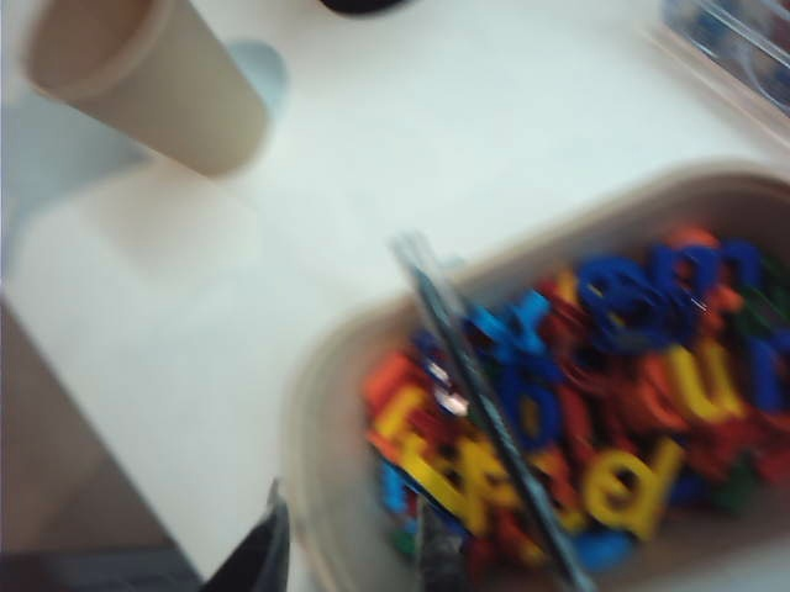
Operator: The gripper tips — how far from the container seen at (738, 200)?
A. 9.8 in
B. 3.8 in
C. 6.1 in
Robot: C
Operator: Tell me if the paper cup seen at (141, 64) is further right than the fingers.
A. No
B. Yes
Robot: A
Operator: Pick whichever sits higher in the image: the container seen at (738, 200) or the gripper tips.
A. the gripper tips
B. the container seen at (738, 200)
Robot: B
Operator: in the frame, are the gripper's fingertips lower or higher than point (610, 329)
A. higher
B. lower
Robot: B
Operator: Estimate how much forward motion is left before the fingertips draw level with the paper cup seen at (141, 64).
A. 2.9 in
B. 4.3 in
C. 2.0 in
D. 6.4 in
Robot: D
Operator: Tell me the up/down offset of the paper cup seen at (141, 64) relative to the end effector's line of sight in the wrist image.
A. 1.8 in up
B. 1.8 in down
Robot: A
